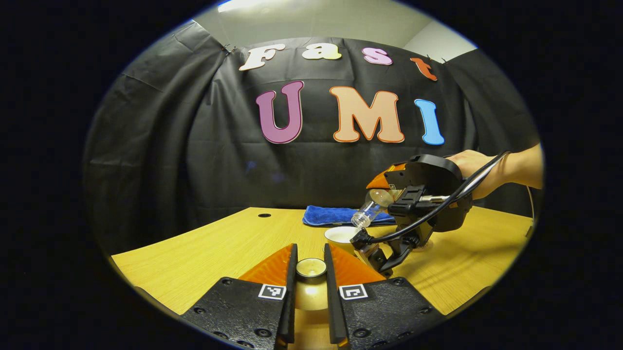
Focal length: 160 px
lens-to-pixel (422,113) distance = 599mm
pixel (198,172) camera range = 575mm
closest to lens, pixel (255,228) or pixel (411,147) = pixel (255,228)
